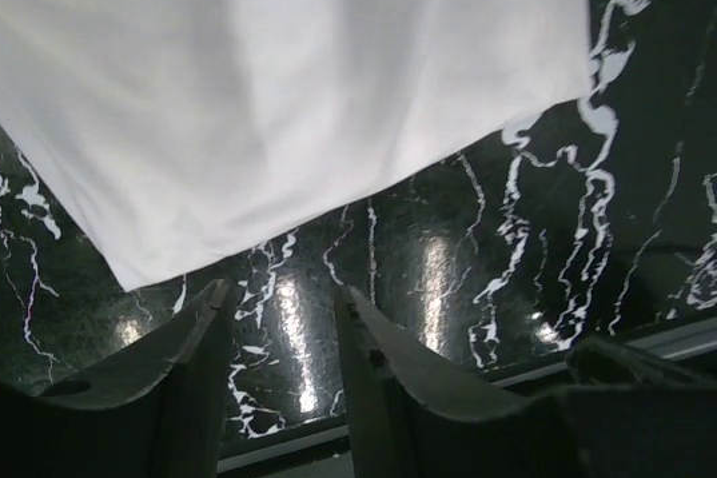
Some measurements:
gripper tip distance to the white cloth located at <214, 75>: 8.7 cm
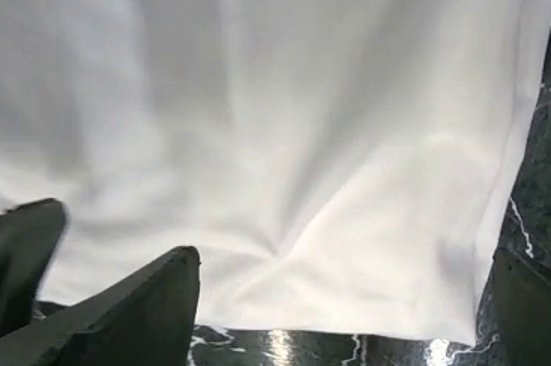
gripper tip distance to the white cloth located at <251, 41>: 6.9 cm
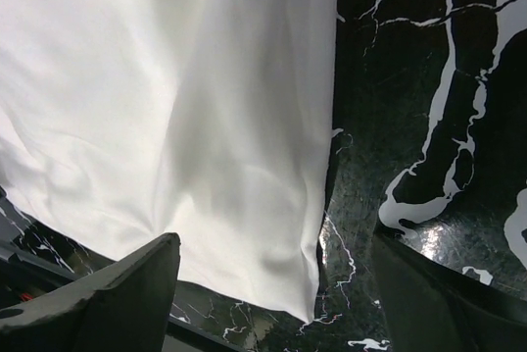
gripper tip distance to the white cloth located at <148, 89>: 7.1 cm
